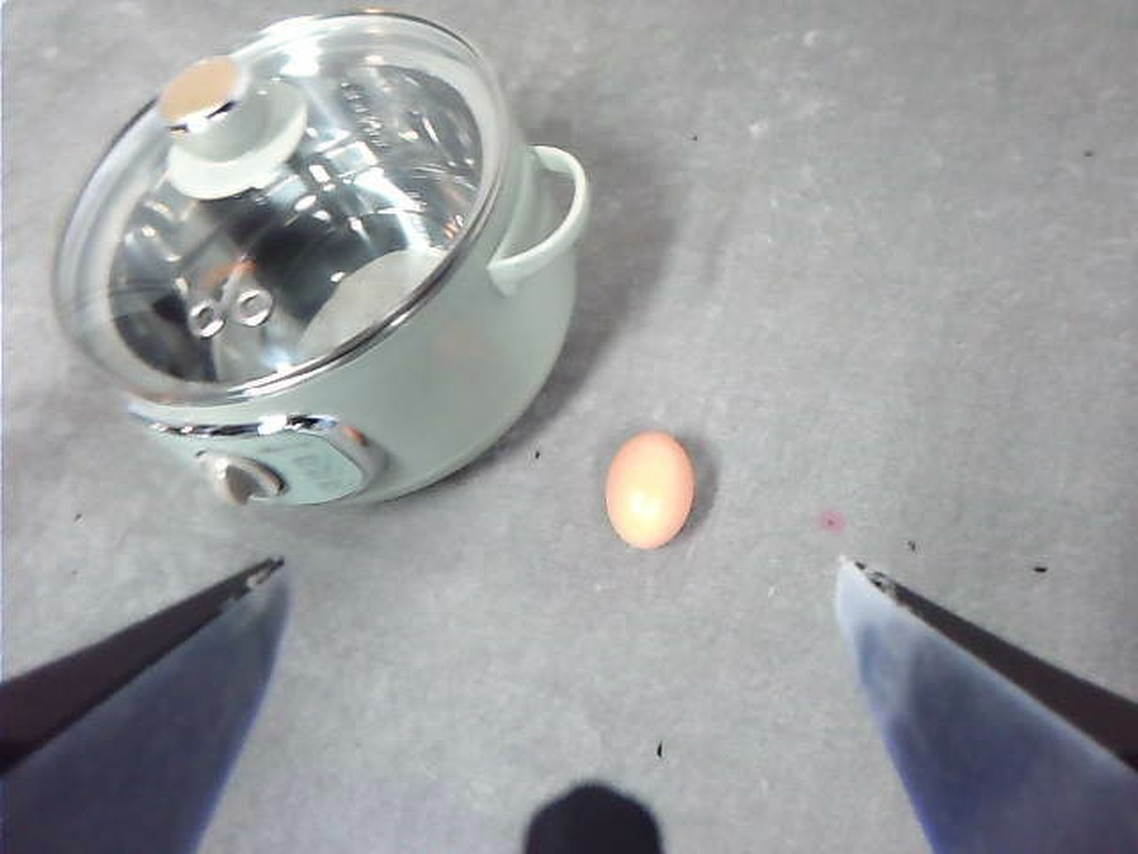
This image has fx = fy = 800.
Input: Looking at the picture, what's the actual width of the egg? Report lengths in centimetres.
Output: 4.2 cm
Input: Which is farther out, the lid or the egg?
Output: the lid
